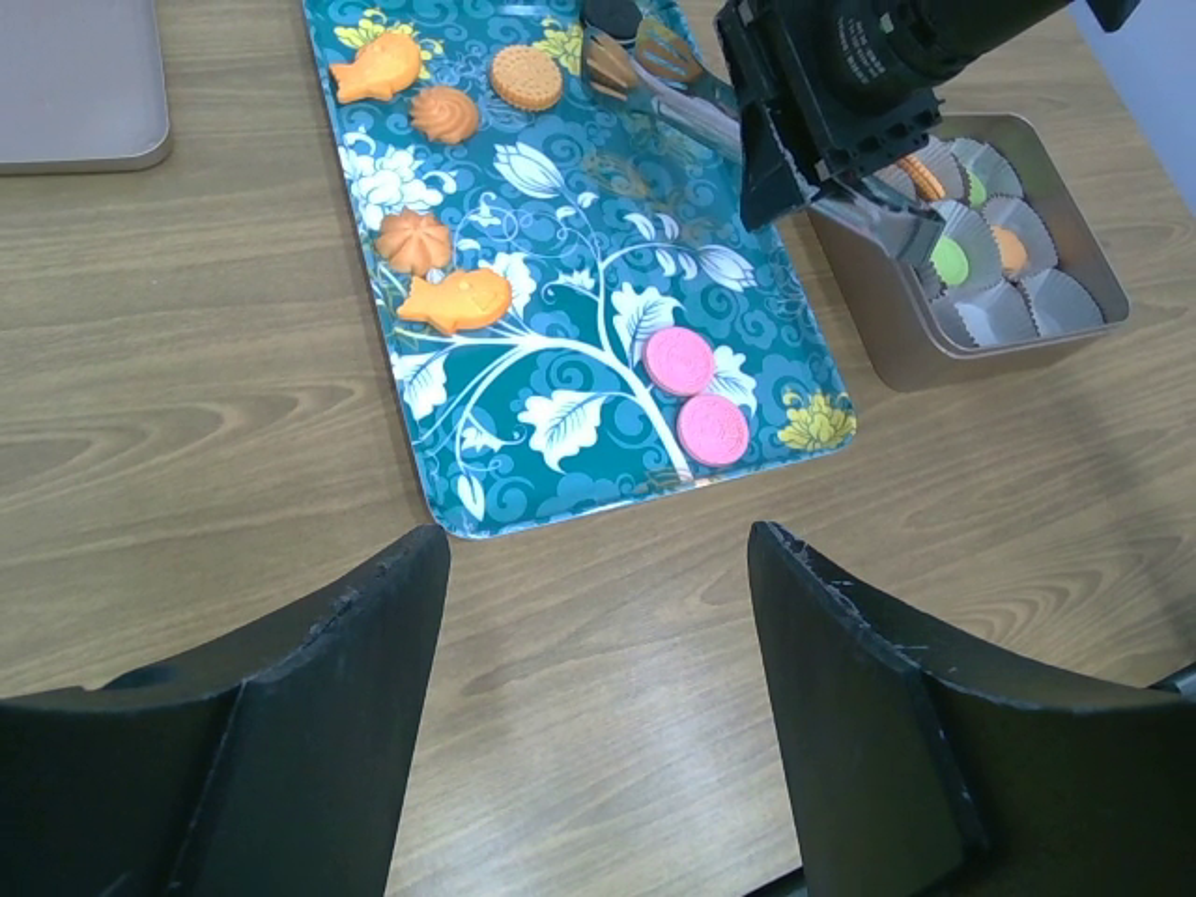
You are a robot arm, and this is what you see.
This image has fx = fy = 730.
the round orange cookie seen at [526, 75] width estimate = 0.050 meters
